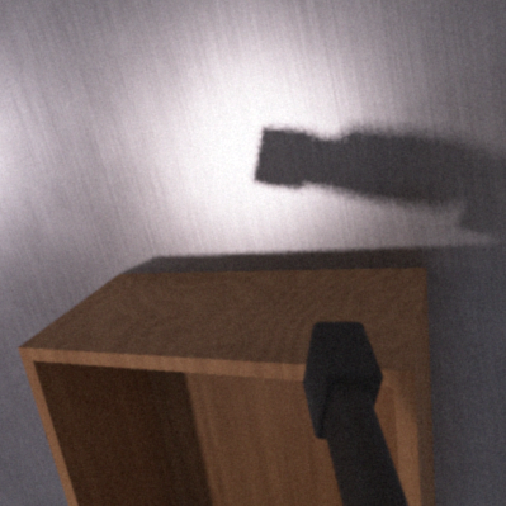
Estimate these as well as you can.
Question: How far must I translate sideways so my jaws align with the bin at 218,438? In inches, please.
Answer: I'd say 1 in to the right.

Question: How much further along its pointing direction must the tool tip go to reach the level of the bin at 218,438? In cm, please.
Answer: 7 cm more.

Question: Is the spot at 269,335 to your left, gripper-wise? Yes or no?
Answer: no

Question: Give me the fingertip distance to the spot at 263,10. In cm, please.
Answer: approx 12 cm

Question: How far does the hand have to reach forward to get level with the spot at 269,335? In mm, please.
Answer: Looks like 31 mm.

